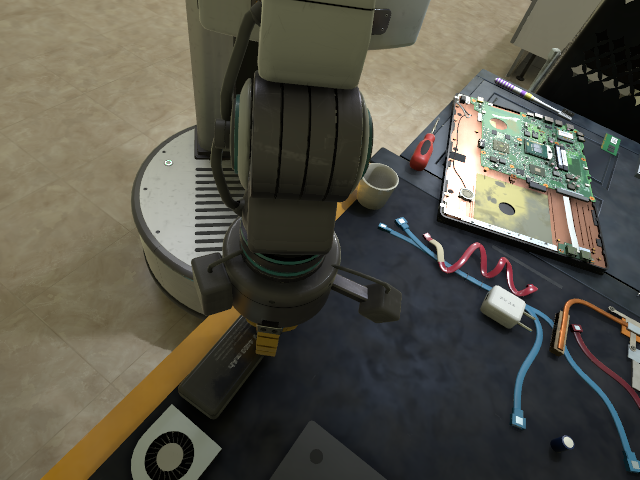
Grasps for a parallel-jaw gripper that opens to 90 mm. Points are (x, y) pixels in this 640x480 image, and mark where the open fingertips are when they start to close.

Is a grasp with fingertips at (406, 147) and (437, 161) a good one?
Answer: Yes

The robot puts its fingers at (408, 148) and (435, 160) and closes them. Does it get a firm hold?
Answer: Yes

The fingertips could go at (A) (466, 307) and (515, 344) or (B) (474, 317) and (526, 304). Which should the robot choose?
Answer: B

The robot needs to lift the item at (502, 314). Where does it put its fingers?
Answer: [[475, 293], [537, 333]]

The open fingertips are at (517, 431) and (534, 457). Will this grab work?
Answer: No

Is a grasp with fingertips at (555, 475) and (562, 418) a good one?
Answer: Yes

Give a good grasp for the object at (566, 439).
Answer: [[549, 427], [568, 463]]

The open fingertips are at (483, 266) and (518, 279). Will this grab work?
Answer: Yes

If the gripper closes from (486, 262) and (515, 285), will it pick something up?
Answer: Yes

